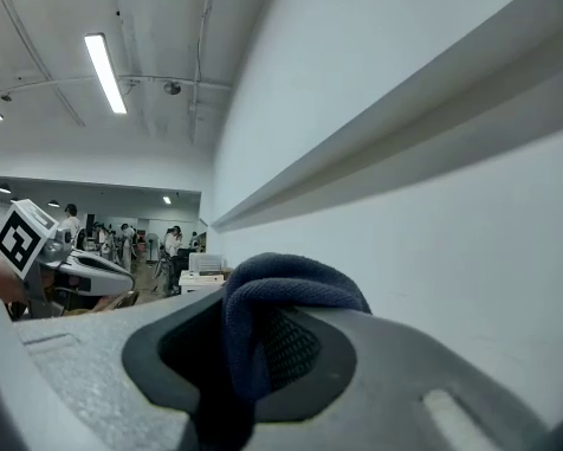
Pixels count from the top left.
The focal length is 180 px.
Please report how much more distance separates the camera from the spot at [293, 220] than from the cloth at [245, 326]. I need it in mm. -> 821 mm
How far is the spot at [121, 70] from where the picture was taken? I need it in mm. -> 1126 mm
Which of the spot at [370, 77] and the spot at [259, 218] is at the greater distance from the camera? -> the spot at [259, 218]
